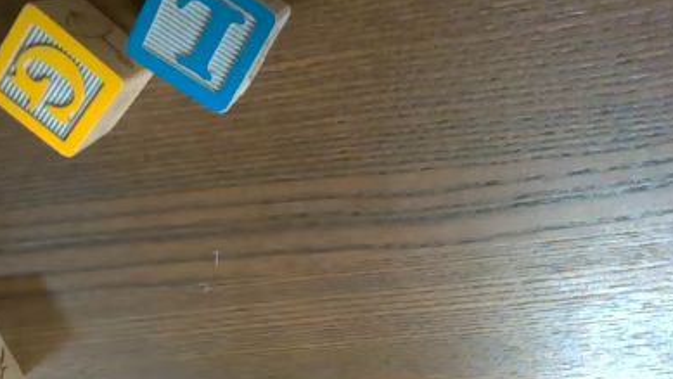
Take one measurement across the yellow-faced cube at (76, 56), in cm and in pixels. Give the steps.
Actual span ~ 3.9 cm
Edge pixels: (24, 123), (107, 18)
Span in pixels = sqrt((107 - 24)**2 + (123 - 18)**2) = 134 px
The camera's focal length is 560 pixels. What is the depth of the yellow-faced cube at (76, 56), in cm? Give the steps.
Distance from the camera = focal length * actual span / span in pixels = 560 * 3.9 / 134 = 16.3 cm
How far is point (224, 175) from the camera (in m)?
0.195
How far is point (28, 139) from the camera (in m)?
0.194
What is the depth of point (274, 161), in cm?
19.2
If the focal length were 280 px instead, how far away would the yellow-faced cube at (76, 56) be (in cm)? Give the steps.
Distance from the camera = focal length * actual span / span in pixels = 280 * 3.9 / 134 = 8.1 cm
